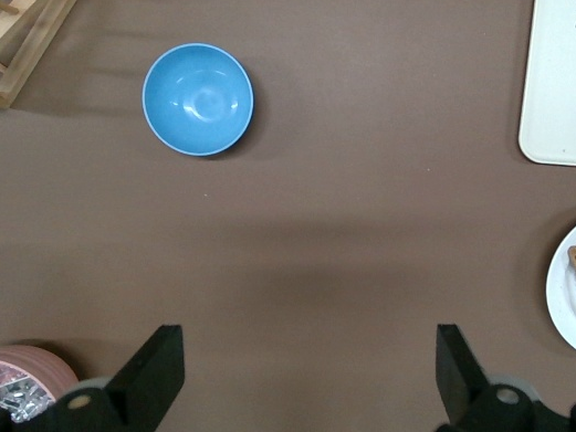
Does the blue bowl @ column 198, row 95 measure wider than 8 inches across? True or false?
False.
